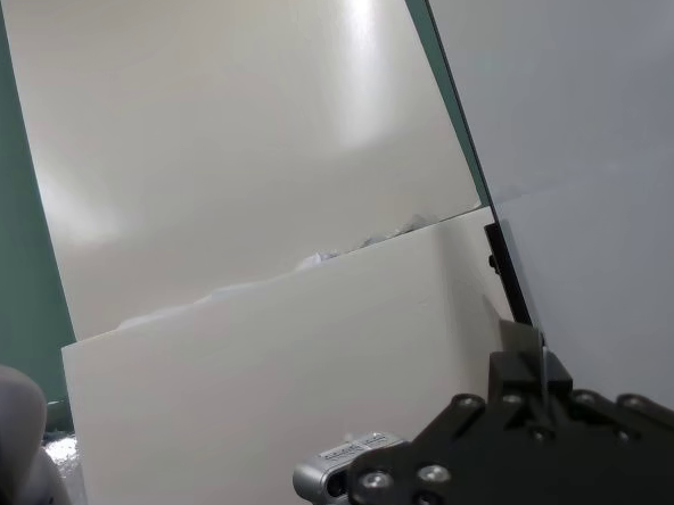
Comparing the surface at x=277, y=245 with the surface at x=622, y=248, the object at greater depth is the surface at x=277, y=245.
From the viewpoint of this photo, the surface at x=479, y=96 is 2.6 ft away.
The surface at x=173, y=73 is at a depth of 4.5 ft.
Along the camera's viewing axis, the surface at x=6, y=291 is 4.5 ft out.
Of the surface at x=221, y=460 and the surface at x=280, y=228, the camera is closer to the surface at x=221, y=460.
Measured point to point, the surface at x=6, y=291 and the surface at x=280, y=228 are 1.9 ft apart.
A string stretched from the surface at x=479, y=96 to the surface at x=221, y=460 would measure 2.2 ft.
